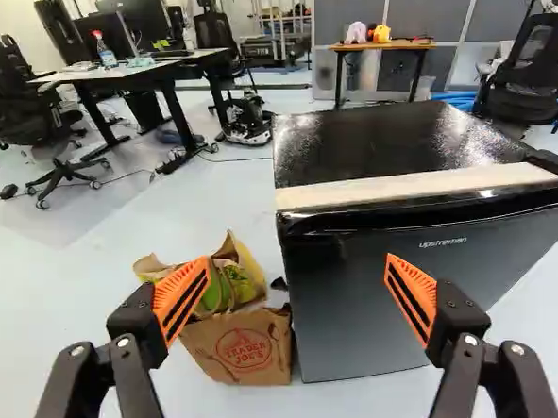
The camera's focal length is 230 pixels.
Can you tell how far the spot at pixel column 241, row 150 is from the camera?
approximately 88.5 inches
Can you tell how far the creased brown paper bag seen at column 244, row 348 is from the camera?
approximately 28.2 inches
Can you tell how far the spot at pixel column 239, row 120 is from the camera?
approximately 92.6 inches
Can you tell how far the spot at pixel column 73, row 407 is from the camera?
approximately 3.3 inches
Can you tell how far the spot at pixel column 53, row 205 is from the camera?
approximately 73.4 inches
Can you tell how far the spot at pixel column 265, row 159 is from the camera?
approximately 80.6 inches
